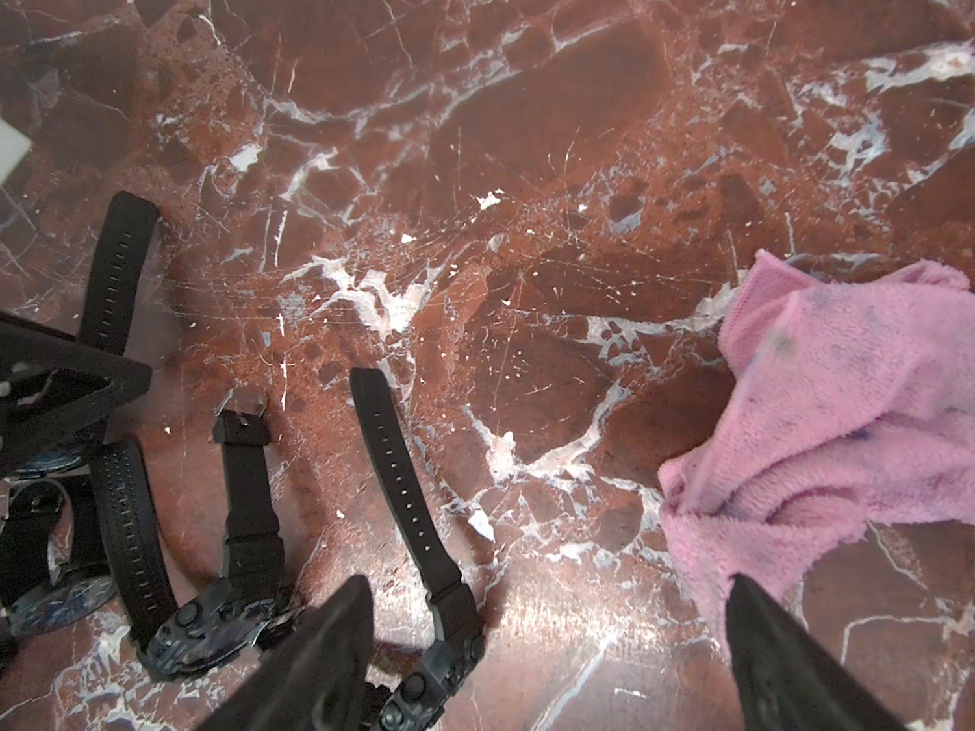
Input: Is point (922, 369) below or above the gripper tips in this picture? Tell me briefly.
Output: Point (922, 369) appears above the gripper tips in the picture.
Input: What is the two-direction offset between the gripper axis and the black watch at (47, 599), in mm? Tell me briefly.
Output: Shift 252 mm to the left and 118 mm down.
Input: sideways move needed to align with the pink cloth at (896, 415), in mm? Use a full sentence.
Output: The TCP must translate sideways to align with the pink cloth at (896, 415), by 145 mm to the right.
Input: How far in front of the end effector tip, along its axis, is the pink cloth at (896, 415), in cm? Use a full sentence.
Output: Along the tool axis, the pink cloth at (896, 415) sits beyond the tool tip by 9.0 cm.
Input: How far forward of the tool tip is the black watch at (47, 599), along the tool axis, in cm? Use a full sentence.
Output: The gripper's remaining advance to be level with the black watch at (47, 599) is 7.9 cm.
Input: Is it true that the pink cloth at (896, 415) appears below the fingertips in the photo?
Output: No.
